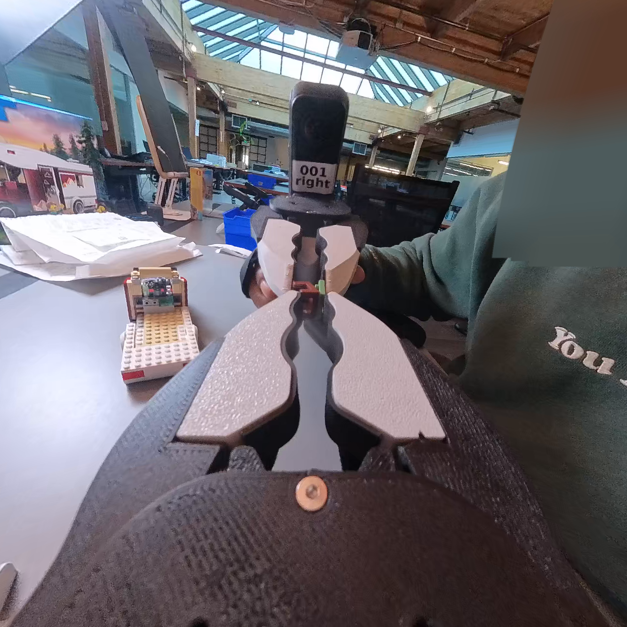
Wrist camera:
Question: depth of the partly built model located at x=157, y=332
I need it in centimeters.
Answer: It's roughly 28.5 centimeters from the lens.

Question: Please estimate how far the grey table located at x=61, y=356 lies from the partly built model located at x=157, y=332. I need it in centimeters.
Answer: It's about 8.7 centimeters.

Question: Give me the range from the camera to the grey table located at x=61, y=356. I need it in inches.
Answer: Roughly 10.2 inches.

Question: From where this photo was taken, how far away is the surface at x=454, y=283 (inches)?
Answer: I'd say 14.4 inches.

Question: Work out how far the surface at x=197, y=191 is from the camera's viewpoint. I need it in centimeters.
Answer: It's roughly 105.1 centimeters from the lens.

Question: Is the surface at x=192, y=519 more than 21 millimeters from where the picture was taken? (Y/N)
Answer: Y

